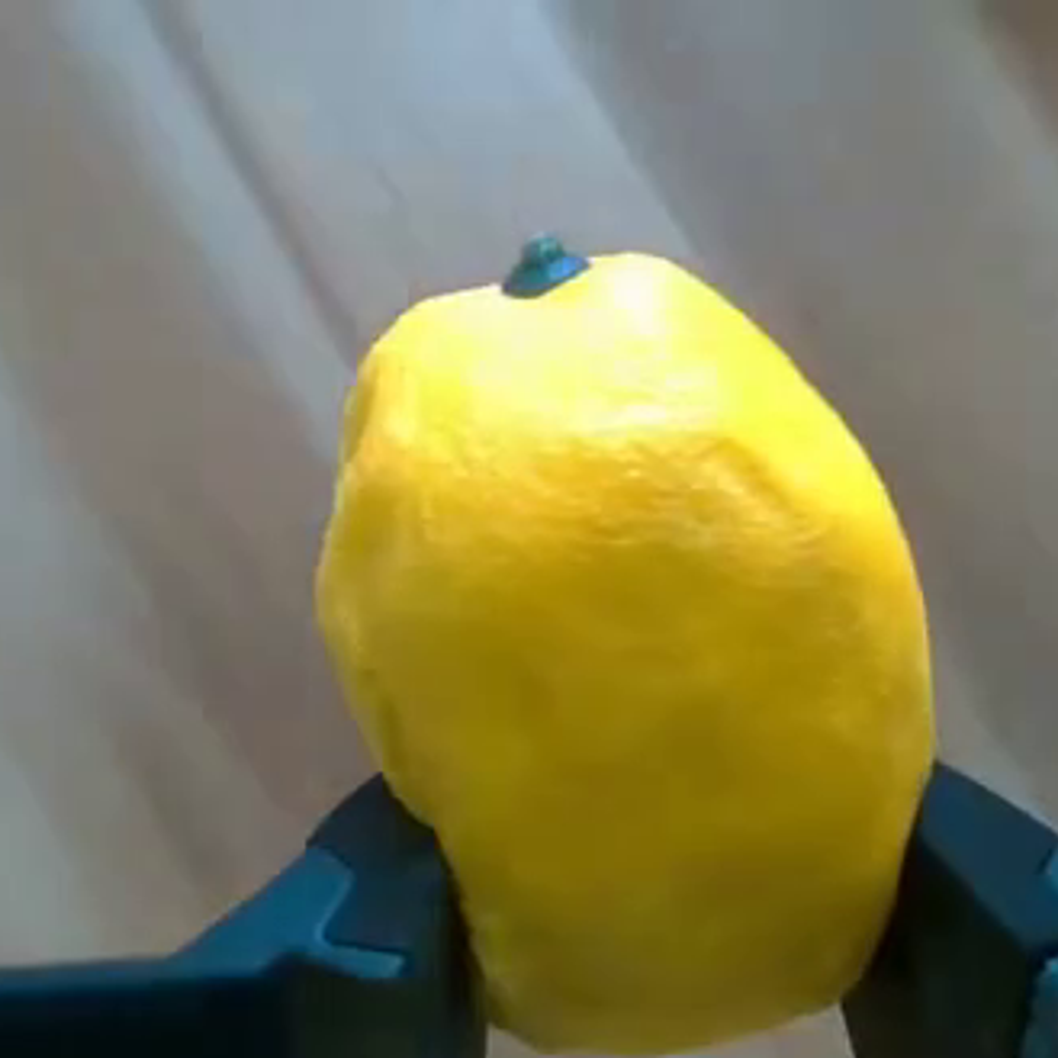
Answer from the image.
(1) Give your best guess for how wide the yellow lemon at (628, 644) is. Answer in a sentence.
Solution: The yellow lemon at (628, 644) has a width of 1.6 in.
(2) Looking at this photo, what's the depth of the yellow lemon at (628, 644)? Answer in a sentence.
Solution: The distance from the camera to the yellow lemon at (628, 644) is 2.8 in.
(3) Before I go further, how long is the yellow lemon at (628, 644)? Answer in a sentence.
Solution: Along its longest axis, the yellow lemon at (628, 644) measures 2.4 in.
